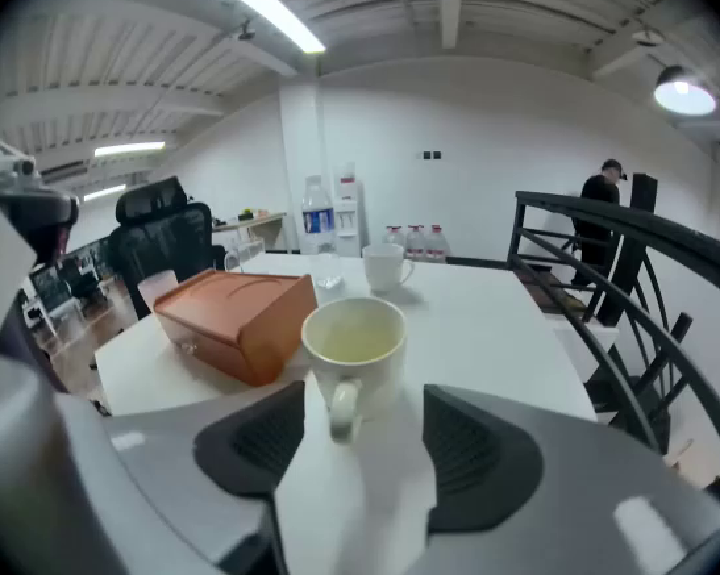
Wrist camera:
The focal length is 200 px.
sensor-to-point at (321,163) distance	2.33 m
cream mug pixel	(354,336)
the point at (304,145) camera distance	2.24 m
